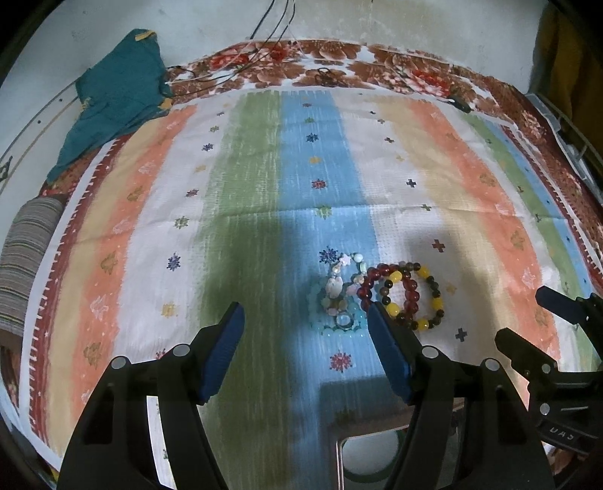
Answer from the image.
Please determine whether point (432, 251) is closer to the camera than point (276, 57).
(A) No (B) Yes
B
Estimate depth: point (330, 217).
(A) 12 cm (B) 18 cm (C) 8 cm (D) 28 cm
D
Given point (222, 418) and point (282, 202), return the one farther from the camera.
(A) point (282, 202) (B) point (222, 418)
A
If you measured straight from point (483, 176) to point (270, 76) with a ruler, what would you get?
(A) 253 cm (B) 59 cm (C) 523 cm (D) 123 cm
B
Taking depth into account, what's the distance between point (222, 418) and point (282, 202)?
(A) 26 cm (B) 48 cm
A
